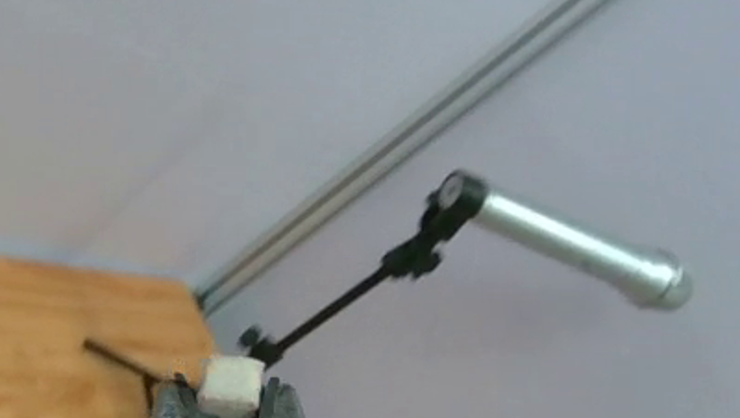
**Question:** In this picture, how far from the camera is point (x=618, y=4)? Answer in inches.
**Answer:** Point (x=618, y=4) has a depth from the camera of 33.1 inches.

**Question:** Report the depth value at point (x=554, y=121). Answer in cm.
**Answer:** Measured from the camera, point (x=554, y=121) is 84.1 centimeters away.

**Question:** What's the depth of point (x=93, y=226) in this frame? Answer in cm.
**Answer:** From where the picture was taken, point (x=93, y=226) is about 73.2 centimeters away.

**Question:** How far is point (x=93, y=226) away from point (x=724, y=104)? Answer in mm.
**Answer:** Measured point to point, point (x=93, y=226) and point (x=724, y=104) are 583 millimeters apart.

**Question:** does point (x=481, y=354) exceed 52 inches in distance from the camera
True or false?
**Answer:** False.

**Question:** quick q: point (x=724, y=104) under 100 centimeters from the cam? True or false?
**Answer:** True.

